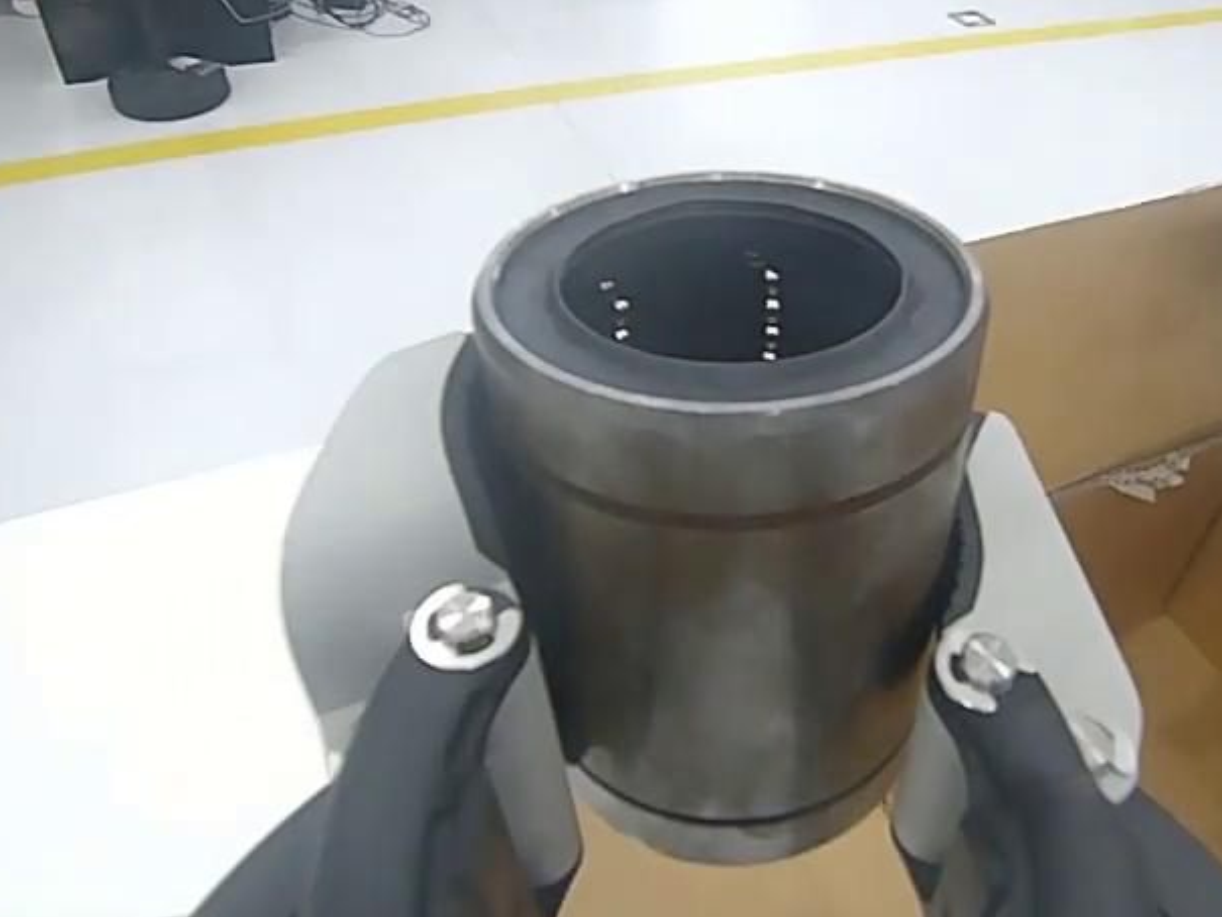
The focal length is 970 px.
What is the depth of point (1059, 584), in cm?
10.2
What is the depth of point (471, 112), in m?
2.322
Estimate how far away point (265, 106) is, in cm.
224.4
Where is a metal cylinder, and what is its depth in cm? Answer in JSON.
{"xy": [728, 431], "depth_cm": 8.2}
